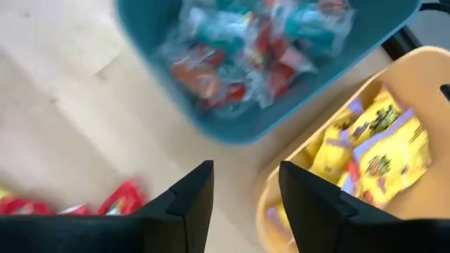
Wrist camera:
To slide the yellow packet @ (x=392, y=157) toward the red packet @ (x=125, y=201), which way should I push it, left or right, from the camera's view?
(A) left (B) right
(A) left
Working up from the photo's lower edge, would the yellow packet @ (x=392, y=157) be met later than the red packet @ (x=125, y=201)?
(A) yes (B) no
(A) yes
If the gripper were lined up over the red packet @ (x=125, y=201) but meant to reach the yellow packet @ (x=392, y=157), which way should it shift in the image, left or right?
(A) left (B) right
(B) right
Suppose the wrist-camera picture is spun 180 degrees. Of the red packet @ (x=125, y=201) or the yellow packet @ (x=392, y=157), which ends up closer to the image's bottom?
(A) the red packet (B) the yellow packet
(B) the yellow packet
